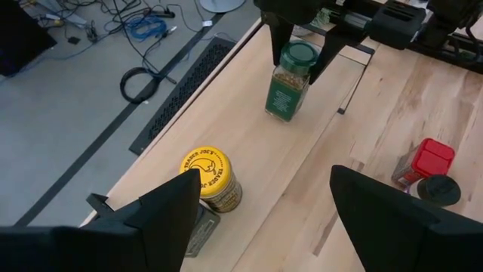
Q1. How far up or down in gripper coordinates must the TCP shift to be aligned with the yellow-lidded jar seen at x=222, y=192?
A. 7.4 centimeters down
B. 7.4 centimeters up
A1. A

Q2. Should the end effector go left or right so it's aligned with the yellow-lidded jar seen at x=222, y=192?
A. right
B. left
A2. B

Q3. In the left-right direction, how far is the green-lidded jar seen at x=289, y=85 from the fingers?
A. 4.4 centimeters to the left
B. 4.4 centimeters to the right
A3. B

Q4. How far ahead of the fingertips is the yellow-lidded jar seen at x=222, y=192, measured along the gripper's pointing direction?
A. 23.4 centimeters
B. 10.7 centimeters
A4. B

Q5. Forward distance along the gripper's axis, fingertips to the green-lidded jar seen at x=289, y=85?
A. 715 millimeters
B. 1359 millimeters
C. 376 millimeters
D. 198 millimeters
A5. D

